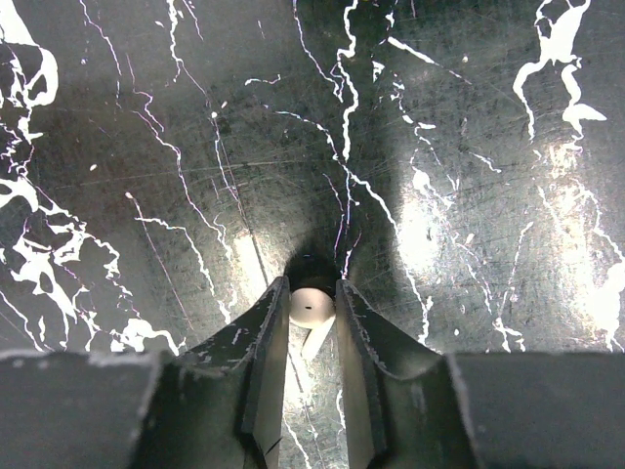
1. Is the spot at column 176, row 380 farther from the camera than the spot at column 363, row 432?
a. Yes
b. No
b
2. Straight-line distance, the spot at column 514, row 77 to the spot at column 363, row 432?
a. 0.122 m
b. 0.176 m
a
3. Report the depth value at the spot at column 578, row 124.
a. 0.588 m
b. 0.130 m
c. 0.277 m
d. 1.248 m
b
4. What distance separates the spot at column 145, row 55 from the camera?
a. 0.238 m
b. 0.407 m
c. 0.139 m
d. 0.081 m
c
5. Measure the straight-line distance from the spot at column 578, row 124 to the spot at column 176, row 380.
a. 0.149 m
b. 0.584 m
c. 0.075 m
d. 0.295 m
a
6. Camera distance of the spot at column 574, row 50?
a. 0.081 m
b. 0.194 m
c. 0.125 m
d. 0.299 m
c
